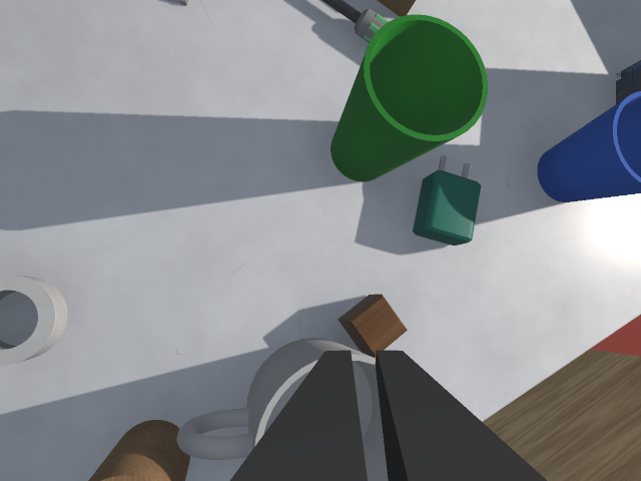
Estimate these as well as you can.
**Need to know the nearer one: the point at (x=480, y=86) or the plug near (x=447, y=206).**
The point at (x=480, y=86) is nearer.

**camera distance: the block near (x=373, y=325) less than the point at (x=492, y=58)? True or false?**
True.

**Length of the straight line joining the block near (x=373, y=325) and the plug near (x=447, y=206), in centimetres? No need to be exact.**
About 10 cm.

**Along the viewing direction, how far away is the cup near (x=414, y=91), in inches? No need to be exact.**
Roughly 10 in.

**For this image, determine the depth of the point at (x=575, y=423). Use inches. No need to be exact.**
The camera is 28 in from the point at (x=575, y=423).

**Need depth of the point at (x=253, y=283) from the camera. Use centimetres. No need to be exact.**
Around 28 cm.

